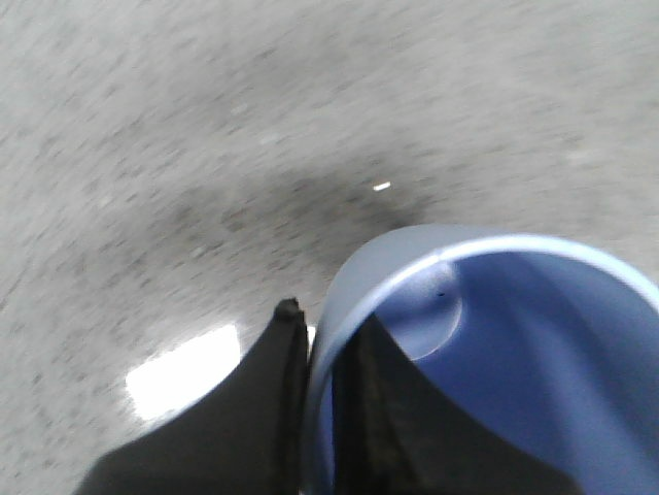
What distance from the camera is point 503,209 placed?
23.1 centimetres

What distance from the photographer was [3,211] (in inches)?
8.26

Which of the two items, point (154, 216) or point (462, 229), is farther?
point (154, 216)

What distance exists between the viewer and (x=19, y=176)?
8.28 inches

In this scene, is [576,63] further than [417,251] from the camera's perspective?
Yes

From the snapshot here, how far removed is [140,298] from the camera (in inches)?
8.46

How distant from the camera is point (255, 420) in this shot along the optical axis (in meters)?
0.066

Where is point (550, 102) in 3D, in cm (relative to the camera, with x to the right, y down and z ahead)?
(10.0, -5.6, 23.2)

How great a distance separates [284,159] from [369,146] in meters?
0.038

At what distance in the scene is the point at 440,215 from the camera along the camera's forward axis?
22.8 cm

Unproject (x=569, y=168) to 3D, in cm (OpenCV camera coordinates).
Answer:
(11.0, -2.6, 23.3)

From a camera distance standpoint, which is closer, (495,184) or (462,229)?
(462,229)

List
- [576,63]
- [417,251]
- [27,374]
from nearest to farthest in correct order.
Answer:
[417,251]
[27,374]
[576,63]

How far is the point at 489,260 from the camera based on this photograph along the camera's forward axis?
0.551 ft

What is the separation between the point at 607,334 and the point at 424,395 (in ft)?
0.239

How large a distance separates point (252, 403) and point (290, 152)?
0.526 ft

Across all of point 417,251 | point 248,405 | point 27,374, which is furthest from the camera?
point 27,374

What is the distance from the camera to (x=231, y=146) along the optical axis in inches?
8.61

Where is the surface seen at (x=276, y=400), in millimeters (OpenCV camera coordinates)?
(-8, 25, 72)

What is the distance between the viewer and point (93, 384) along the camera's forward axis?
0.699 feet

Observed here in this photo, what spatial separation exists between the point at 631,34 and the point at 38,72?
262 mm

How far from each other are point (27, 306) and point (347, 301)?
0.164 m

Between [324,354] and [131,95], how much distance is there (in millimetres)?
164
